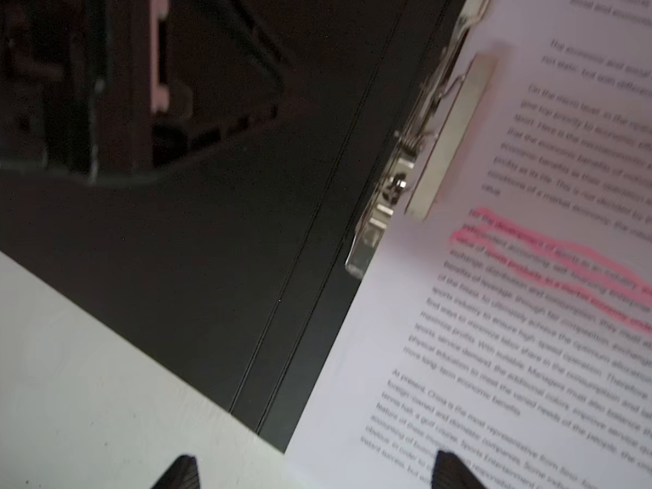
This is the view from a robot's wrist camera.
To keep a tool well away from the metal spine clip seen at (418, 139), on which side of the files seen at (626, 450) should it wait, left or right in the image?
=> Right.
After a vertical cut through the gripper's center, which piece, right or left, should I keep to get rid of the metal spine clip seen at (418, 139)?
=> Left.
